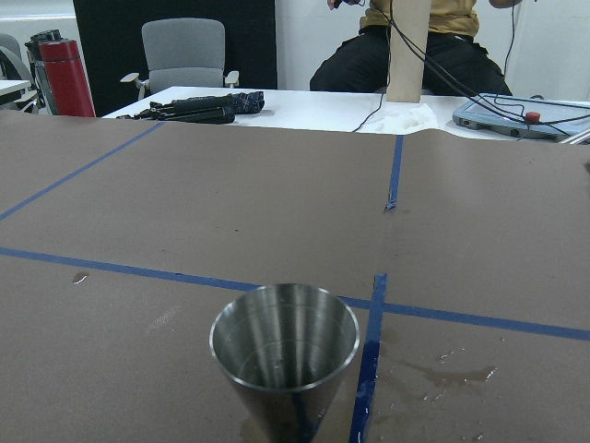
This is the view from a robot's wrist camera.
pixel (383, 299) distance from lens (cm): 33
depth excess of pixel (389, 141) over pixel (82, 238) (cm): 21
pixel (536, 224) depth (cm): 42
depth of pixel (342, 207) (cm): 46
range to pixel (185, 44) (cm): 226
distance from camera to pixel (325, 205) (cm): 46
